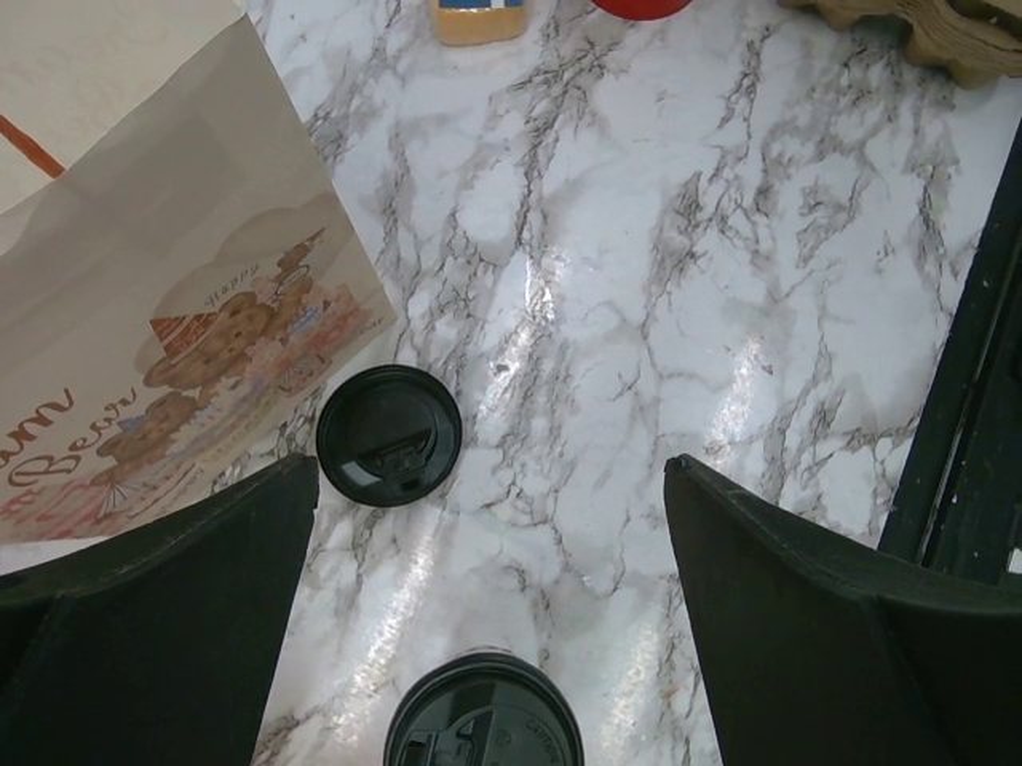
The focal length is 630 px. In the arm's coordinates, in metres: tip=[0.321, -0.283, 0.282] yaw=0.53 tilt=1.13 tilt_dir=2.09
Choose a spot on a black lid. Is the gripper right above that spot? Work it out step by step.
Black lid: pixel (388, 434)
Spot straight below the gripper: (497, 522)
Error right in the picture ≈ -0.071 m
Error up in the picture ≈ 0.055 m
Picture right, in the arm's axes = (cos(yaw), sin(yaw)) = (cos(0.53), sin(0.53)) = (0.863, 0.506)
Picture up, in the arm's axes = (-sin(yaw), cos(yaw)) = (-0.506, 0.863)
Move = error right × picture right + error up × picture up = -0.071 × (0.863, 0.506) + 0.055 × (-0.506, 0.863) = (-0.089, 0.012) m
Target = tip + move = (0.321, -0.283) + (-0.089, 0.012) = (0.232, -0.271) m
Length of the move = √((-0.089)² + 0.012²) = 0.090 m
Lined up (within 0.02 m)? 0.090 ≥ 0.02, so no
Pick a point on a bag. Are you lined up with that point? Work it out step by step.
Bag: pixel (189, 280)
Spot straight below the gripper: (497, 522)
Error right in the picture ≈ -0.111 m
Error up in the picture ≈ 0.076 m
Picture right, in the arm's axes = (cos(yaw), sin(yaw)) = (cos(0.53), sin(0.53)) = (0.863, 0.506)
Picture up, in the arm's axes = (-sin(yaw), cos(yaw)) = (-0.506, 0.863)
Move = error right × picture right + error up × picture up = -0.111 × (0.863, 0.506) + 0.076 × (-0.506, 0.863) = (-0.134, 0.009) m
Target = tip + move = (0.321, -0.283) + (-0.134, 0.009) = (0.187, -0.274) m
Length of the move = √((-0.134)² + 0.009²) = 0.134 m
Lined up (within 0.02 m)? 0.134 ≥ 0.02, so no
